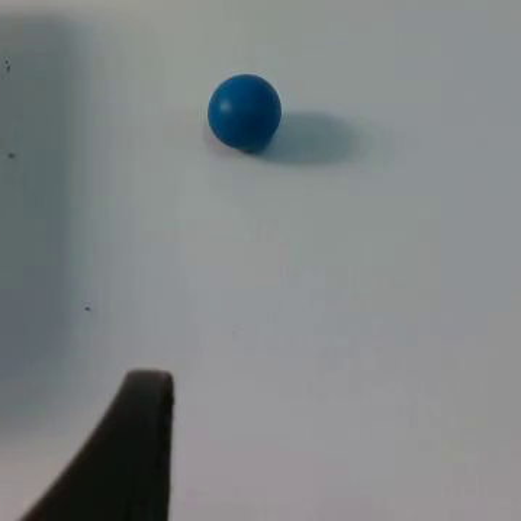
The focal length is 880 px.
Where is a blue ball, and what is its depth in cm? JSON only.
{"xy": [244, 111], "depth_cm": 50.2}
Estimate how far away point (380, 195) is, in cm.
50.6
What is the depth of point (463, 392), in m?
0.425
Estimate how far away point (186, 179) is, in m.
0.516
